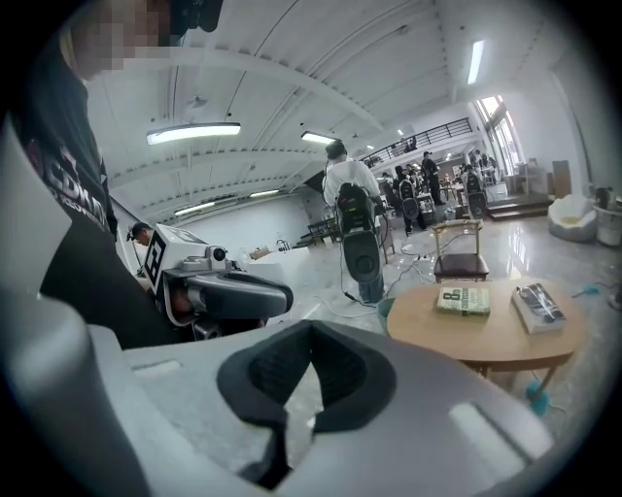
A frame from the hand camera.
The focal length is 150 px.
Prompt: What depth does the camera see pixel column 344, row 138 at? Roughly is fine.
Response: 3.4m

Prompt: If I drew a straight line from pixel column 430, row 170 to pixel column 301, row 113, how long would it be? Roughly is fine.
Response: 3.9m

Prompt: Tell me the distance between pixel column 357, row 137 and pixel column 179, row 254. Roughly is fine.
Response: 4.8m

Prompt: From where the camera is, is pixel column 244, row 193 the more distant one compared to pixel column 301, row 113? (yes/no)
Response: Yes

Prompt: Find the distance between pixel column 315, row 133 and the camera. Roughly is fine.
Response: 2.4m

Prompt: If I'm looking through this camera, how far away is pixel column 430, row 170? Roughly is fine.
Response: 3.4m

